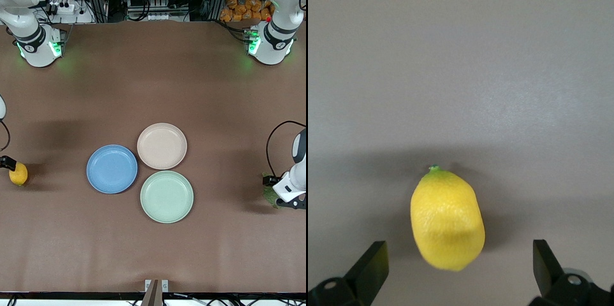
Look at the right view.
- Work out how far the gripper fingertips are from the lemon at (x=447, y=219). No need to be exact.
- Distance is 3 centimeters.
